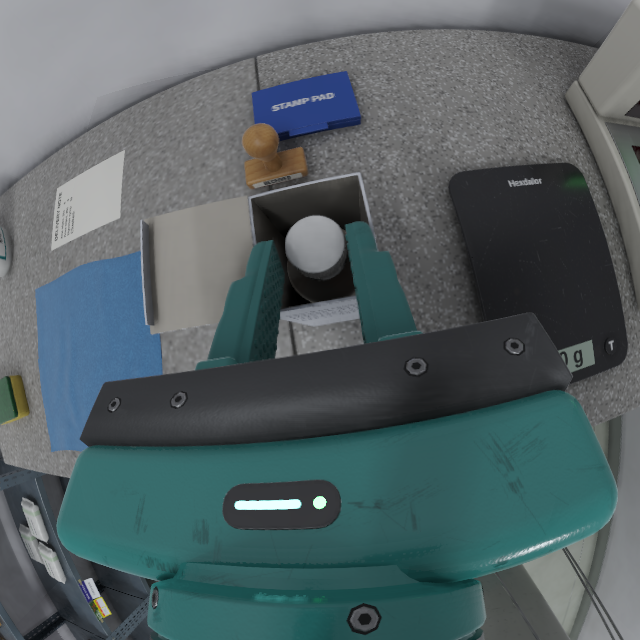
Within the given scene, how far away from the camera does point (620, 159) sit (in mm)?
222

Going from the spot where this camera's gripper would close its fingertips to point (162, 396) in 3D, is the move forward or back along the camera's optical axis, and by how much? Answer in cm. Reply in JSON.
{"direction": "back", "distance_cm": 8.1}

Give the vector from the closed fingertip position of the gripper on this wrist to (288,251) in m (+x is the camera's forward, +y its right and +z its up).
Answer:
(0.009, -0.012, 0.001)

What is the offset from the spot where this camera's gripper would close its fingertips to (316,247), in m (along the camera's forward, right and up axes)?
(0.007, 0.001, 0.003)

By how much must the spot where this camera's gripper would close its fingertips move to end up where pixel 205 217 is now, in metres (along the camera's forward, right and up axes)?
(0.006, -0.055, 0.020)

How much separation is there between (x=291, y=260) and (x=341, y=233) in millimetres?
28

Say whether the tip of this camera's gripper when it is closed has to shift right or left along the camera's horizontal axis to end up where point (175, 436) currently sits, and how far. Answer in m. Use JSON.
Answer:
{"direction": "left", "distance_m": 0.026}

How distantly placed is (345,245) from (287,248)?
2.9 cm

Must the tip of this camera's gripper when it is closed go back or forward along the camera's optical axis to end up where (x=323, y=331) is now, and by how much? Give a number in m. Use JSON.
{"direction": "forward", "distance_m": 0.149}

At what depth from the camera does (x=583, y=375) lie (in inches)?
9.54

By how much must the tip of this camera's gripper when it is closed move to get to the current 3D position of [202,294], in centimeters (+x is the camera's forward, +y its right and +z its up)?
(0.2, -5.4, -2.0)

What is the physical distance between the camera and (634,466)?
2.565 feet

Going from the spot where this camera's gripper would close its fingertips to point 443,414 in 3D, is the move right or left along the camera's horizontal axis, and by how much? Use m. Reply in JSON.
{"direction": "right", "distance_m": 0.024}

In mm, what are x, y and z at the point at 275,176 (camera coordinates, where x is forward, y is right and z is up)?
(297, -43, 139)

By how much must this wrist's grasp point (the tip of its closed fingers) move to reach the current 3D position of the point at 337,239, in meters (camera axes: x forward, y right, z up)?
(0.006, 0.011, 0.006)

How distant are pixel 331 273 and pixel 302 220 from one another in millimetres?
31

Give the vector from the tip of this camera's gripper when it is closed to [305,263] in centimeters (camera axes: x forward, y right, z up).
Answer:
(0.7, -0.4, -0.5)

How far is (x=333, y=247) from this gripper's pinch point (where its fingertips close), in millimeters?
11

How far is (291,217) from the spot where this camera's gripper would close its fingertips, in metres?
0.05

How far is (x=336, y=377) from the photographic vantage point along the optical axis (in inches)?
2.46
